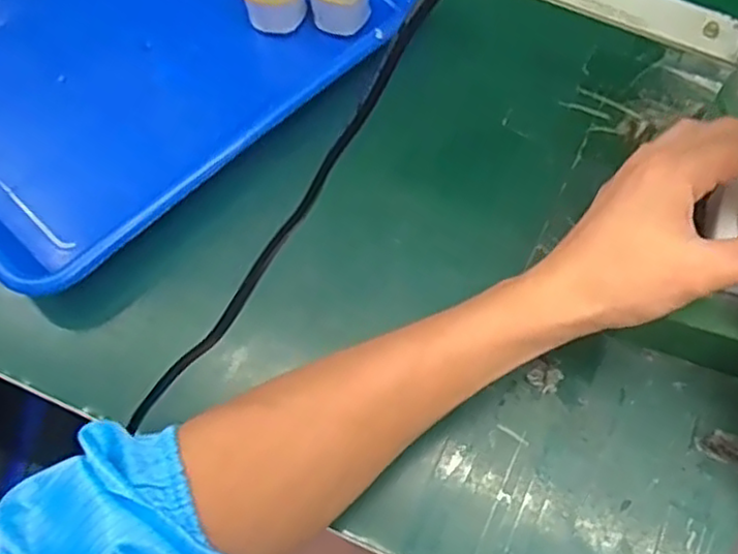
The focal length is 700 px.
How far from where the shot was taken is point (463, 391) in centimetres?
34.2

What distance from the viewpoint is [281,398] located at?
0.332 metres

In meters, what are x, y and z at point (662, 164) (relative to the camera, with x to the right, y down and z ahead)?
(0.141, -0.053, 0.323)

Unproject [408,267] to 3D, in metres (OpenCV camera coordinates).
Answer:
(0.028, -0.005, 0.436)

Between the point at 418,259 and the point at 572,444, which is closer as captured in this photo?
the point at 572,444

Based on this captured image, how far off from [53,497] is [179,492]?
5.1 cm

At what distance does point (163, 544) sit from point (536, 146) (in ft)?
1.082

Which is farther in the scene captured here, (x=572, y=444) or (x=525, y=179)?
(x=525, y=179)

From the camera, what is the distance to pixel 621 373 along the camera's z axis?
0.397m

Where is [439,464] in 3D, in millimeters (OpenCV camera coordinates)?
(42, 105, 384)

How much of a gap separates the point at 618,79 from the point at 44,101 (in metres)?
0.398

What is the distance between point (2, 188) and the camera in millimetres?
479

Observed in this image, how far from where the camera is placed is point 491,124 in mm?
475

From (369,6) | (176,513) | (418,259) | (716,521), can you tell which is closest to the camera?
(176,513)

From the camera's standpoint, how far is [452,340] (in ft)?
1.089

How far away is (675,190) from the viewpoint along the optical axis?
1.040ft

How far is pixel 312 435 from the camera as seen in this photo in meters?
0.323

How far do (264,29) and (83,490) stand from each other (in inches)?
13.22

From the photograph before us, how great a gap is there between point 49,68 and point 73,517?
0.349 m

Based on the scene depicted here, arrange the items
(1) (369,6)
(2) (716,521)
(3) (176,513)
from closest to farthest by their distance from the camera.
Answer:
(3) (176,513) → (2) (716,521) → (1) (369,6)

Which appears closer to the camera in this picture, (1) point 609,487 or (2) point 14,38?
(1) point 609,487

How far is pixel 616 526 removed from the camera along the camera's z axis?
364 millimetres

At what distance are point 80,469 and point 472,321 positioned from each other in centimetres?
18.7
